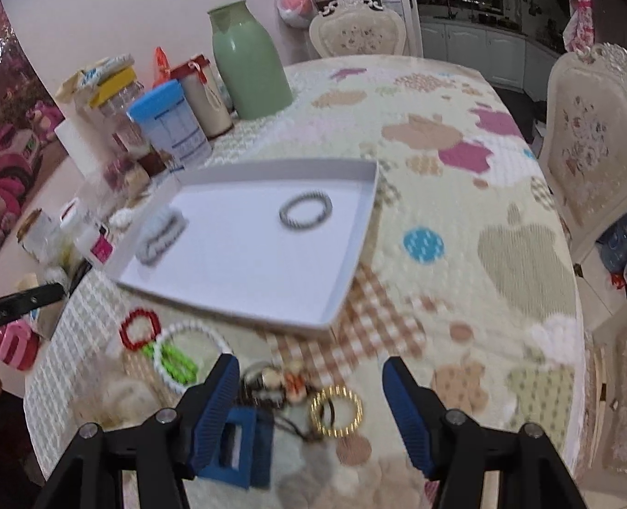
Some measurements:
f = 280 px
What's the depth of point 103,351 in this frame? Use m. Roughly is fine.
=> 0.27 meters
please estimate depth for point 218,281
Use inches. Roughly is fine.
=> 11 inches
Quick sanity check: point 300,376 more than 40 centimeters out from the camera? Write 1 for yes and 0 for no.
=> 0
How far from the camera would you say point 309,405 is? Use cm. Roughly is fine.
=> 19 centimeters
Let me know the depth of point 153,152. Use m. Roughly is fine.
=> 0.50 meters
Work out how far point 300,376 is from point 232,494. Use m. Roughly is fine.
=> 0.12 meters
